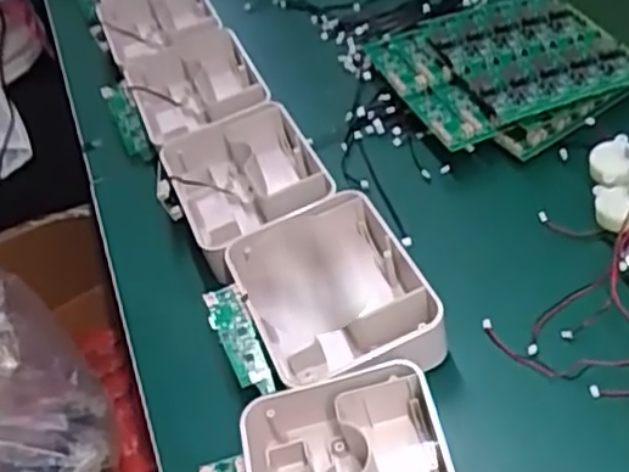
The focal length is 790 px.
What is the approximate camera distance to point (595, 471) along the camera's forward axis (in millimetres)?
387

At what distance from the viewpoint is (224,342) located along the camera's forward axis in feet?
1.539

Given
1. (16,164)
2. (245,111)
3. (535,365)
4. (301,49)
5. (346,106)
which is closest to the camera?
(535,365)

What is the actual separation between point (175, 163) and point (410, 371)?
0.271 meters

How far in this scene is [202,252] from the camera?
51.7 centimetres

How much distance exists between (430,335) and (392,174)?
0.523 feet

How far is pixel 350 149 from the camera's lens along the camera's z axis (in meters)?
0.605

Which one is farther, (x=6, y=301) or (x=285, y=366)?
(x=6, y=301)

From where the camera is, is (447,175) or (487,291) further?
(447,175)

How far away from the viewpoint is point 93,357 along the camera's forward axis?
110.7 cm

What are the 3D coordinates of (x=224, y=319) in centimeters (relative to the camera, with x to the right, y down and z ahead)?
(-5.3, 5.0, 47.1)

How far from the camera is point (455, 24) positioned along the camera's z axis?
2.049 feet

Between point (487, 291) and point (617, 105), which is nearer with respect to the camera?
point (487, 291)

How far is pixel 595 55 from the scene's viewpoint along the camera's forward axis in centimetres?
56.3

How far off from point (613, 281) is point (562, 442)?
10.6 centimetres

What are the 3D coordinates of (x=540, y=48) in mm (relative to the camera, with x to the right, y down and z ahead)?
(170, -141, 584)

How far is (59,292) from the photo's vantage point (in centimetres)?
102.8

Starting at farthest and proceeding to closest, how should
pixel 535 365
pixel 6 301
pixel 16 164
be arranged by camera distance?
pixel 16 164 > pixel 6 301 > pixel 535 365

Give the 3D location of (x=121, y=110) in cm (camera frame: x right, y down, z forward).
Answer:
(-15.9, -10.4, 66.0)

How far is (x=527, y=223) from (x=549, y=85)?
0.117 m

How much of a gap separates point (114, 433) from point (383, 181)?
571mm

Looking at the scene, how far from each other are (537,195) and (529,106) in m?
0.065

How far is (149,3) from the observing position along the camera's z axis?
77.8 cm
